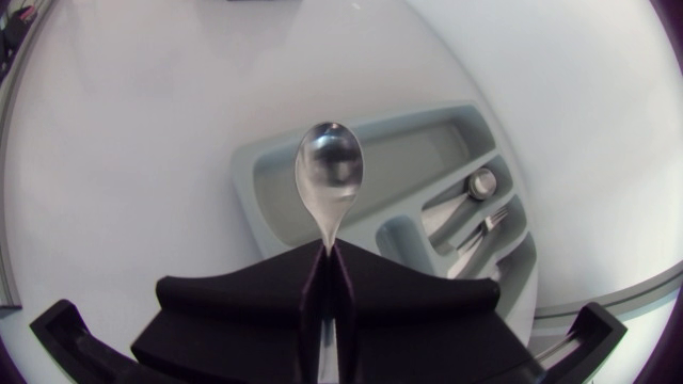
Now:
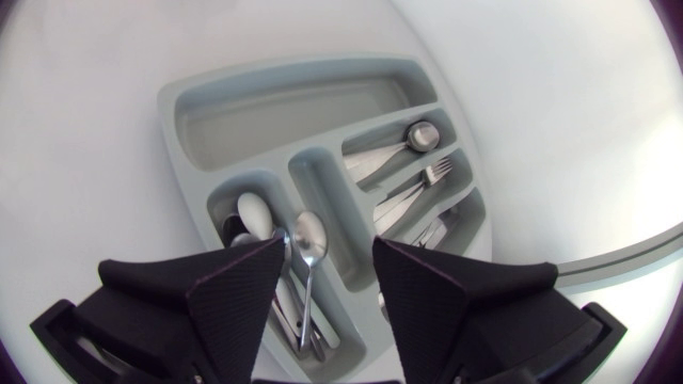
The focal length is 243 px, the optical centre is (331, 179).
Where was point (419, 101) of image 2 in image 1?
[479, 149]
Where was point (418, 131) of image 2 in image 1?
[478, 179]
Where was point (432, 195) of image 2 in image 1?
[490, 243]
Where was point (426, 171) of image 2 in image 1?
[485, 220]
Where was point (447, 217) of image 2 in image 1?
[502, 262]
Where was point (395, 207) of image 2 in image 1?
[459, 259]
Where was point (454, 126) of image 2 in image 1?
[510, 172]
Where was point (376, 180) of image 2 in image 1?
[444, 236]
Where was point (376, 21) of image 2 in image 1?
[427, 60]
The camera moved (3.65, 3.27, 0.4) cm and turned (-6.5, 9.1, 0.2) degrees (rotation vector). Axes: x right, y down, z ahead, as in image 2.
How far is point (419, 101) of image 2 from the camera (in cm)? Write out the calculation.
Match in image 1: (479, 149)
Lens distortion: too large to triangulate
Depth ≈ 34.4 cm
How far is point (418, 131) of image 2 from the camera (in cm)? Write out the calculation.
Match in image 1: (478, 179)
Lens distortion: too large to triangulate
Depth ≈ 33.2 cm
